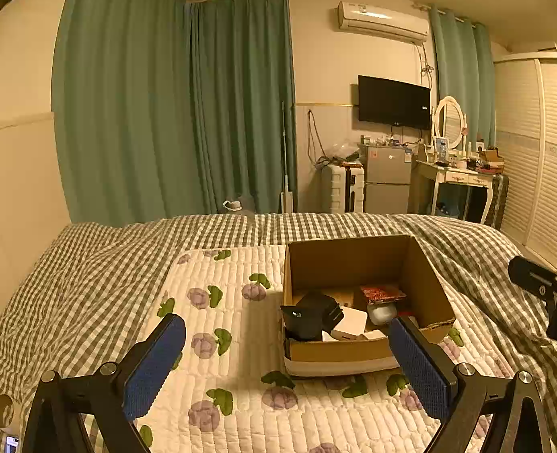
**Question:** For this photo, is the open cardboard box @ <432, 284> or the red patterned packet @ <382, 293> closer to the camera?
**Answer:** The open cardboard box.

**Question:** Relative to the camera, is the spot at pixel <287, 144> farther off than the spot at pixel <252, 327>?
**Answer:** Yep.

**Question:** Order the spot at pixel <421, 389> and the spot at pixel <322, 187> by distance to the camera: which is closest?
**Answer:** The spot at pixel <421, 389>.

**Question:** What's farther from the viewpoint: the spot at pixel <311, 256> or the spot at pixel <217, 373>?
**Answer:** The spot at pixel <311, 256>.

